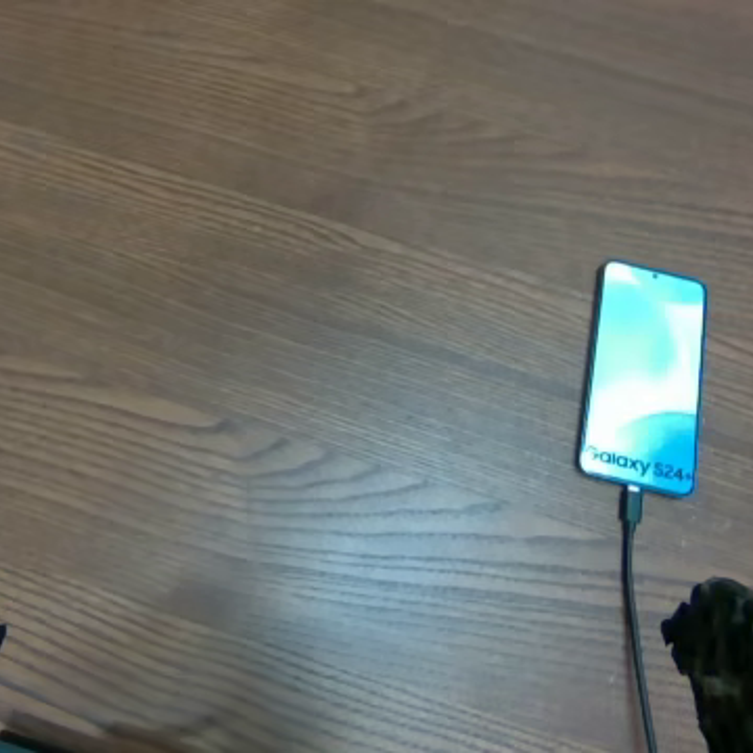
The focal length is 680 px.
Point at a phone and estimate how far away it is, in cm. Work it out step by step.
Pixel: (645, 364)
Endpoints: (588, 372), (702, 385)
Span in pixels = √((702 - 588)² + (385 - 372)²) = 115 px
Physical span ≈ 7.8 cm
Distance from the camera = focal length · physical span / span in pixels = 680 · 7.8 / 115 = 46.1 cm
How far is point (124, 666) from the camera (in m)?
0.39
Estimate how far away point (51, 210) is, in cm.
47.9
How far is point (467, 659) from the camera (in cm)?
40.1
